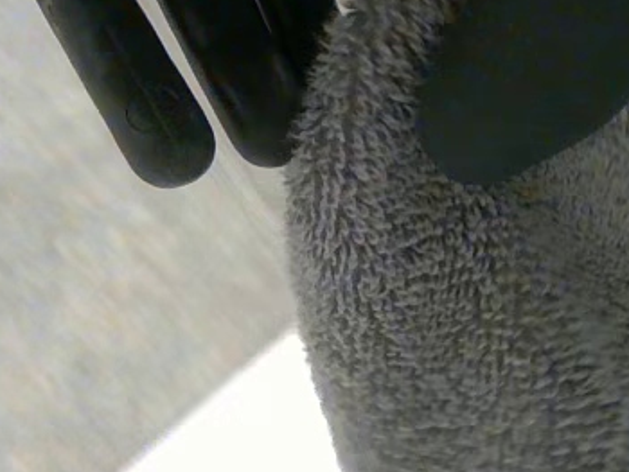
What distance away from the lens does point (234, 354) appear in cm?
68.7

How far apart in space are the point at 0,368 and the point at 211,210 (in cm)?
21.9

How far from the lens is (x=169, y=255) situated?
0.658 meters

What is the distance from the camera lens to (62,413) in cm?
63.5

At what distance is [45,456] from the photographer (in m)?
0.633

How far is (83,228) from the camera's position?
0.629 meters

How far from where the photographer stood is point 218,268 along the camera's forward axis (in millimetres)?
675

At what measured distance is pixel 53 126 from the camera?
61.3 centimetres

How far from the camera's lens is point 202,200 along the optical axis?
0.665 metres

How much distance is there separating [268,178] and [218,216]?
61mm

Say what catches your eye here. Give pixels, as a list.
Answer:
- towel [556,349]

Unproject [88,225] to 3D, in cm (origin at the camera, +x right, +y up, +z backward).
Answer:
(-19.6, 1.1, -63.1)

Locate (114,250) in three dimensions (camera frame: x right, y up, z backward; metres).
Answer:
(-0.176, -0.011, -0.640)
